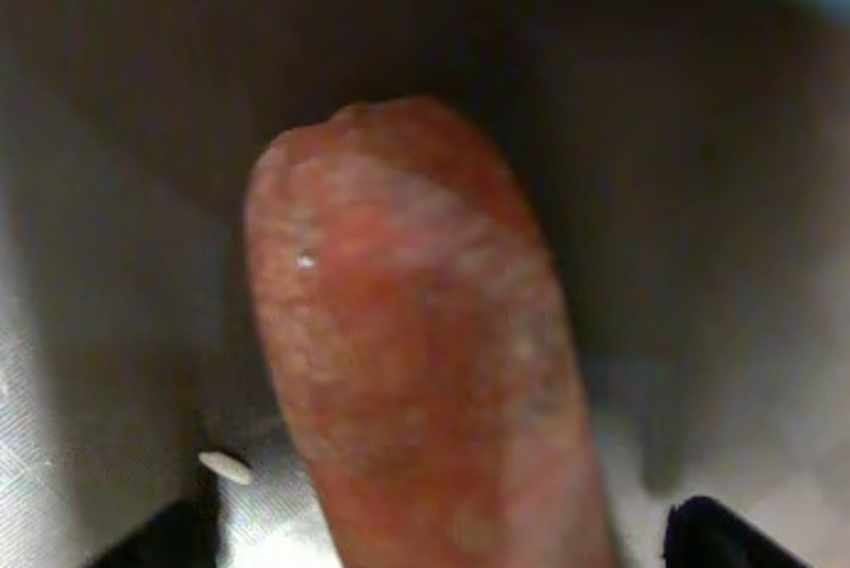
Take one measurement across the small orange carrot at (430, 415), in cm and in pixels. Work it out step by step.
Real size ≈ 2.6 cm
Endpoints: (296, 445), (580, 383)
Size in pixels = √((580 − 296)² + (445 − 383)²) = 291 px
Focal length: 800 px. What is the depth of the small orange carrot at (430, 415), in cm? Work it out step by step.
Depth = focal length × real size ÷ size in pixels = 800 × 2.6 ÷ 291 = 7.1 cm
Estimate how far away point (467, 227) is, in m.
0.066
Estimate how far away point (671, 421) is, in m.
0.101
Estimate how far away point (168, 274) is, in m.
0.087
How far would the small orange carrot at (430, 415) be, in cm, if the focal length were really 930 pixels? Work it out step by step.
Depth = focal length × real size ÷ size in pixels = 930 × 2.6 ÷ 291 = 8.3 cm
